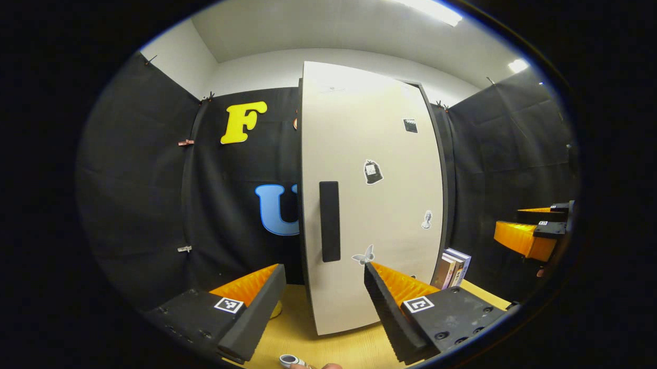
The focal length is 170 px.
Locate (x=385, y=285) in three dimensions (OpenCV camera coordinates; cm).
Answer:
(4.1, 8.1, 9.4)

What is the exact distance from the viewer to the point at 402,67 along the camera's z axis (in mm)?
1007

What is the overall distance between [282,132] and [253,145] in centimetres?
18.1

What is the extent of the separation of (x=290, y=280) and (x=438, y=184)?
884 millimetres

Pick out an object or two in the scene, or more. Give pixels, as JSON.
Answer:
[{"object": "cabinet door", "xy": [372, 205]}]

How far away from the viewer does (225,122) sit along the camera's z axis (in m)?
0.834

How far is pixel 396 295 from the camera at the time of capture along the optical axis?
0.078m

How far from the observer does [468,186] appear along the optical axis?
0.881 meters

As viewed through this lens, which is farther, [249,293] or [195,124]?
[195,124]

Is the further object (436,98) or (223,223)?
(436,98)

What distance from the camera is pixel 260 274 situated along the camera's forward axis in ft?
0.362

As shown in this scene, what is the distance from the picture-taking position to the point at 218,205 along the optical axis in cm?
78.0

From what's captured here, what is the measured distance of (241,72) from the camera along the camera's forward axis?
0.900 metres

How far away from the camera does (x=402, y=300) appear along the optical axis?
0.231ft

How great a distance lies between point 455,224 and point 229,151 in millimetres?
1570

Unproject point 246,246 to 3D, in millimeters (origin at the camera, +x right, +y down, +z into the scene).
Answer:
(-438, 379, 775)

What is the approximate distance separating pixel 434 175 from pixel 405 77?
4.037 feet

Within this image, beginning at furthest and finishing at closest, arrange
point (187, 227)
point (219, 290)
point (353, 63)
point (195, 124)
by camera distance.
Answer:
point (353, 63) > point (195, 124) > point (187, 227) > point (219, 290)
